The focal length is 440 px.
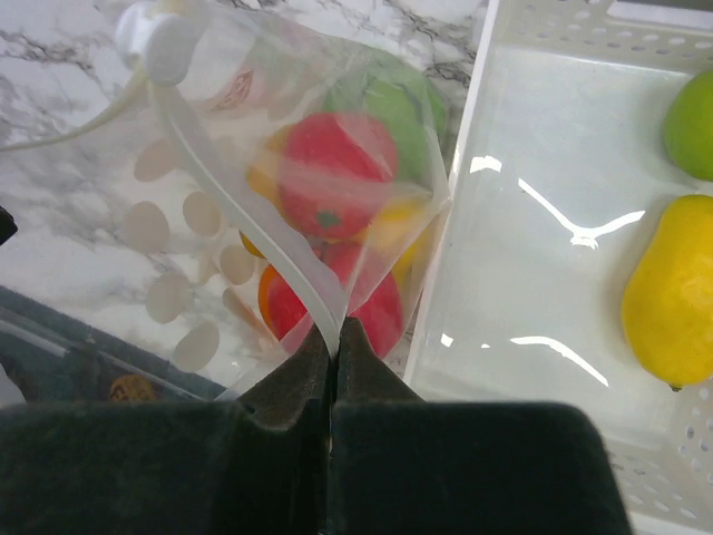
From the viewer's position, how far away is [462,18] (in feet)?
1.020

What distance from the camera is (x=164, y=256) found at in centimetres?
38.3

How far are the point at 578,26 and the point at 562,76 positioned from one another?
4.4 centimetres

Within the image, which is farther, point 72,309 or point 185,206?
point 72,309

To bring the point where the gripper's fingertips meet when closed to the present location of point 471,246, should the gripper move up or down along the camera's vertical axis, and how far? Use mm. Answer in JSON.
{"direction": "up", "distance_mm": 38}

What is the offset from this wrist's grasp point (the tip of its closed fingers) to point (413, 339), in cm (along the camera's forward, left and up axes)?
(11.8, -3.9, -2.2)

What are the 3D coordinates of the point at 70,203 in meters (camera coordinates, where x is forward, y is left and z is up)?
(0.394, 0.264, 0.061)

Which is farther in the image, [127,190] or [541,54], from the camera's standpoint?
[127,190]

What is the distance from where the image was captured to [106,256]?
39.5 cm

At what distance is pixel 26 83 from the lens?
0.385m

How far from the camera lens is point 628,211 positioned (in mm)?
307

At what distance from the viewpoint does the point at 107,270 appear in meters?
0.396

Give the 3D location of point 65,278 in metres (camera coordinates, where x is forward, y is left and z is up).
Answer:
(0.407, 0.278, -0.007)

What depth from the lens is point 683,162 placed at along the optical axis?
0.876ft

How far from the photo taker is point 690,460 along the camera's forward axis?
29.5 centimetres

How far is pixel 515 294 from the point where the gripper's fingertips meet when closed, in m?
0.219

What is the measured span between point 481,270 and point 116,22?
0.363 metres

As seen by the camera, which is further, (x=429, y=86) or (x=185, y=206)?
(x=185, y=206)

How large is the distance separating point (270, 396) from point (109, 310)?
15.21 inches

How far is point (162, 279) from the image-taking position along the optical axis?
0.387 m

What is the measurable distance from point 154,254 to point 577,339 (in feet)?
1.170

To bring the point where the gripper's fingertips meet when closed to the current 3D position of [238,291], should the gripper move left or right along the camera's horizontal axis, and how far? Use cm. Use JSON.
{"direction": "left", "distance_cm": 9.8}

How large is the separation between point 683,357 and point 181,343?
383 millimetres

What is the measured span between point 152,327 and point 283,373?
349 mm

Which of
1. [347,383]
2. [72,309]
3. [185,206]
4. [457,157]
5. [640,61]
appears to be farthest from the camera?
[72,309]

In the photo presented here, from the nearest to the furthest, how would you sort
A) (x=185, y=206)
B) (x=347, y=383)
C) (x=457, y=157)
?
1. (x=347, y=383)
2. (x=457, y=157)
3. (x=185, y=206)

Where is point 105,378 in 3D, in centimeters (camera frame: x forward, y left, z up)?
(41.5, 24.4, -10.3)
